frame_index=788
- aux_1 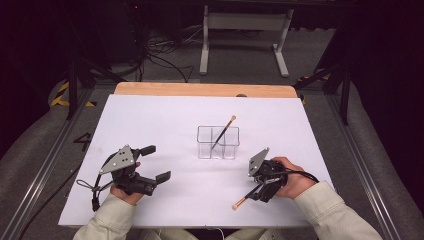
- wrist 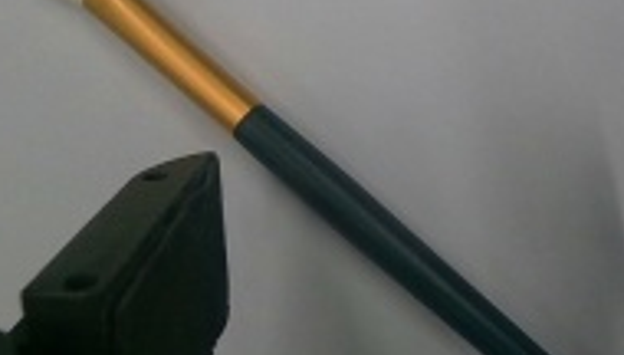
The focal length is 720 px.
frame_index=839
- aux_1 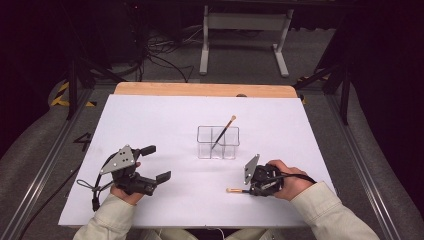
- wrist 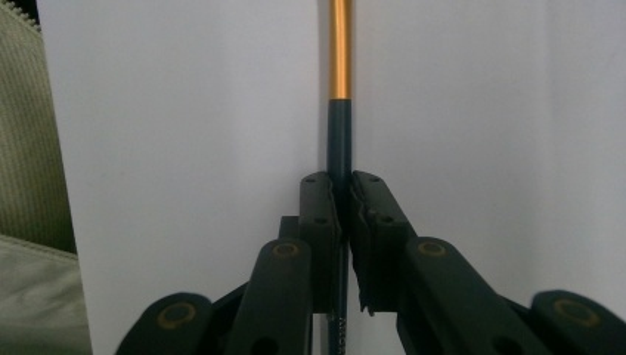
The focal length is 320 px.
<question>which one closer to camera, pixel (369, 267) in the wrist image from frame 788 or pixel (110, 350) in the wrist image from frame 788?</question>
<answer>pixel (110, 350) in the wrist image from frame 788</answer>
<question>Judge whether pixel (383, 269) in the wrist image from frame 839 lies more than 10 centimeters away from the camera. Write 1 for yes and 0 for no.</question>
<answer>0</answer>
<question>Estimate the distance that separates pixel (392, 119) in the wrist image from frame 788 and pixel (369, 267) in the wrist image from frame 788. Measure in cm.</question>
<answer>2.5</answer>
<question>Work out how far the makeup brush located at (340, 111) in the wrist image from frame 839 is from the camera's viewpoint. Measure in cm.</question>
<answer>10.1</answer>
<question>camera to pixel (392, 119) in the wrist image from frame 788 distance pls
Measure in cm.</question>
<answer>12.1</answer>
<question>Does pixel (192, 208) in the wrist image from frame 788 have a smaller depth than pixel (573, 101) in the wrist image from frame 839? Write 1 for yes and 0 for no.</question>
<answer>1</answer>
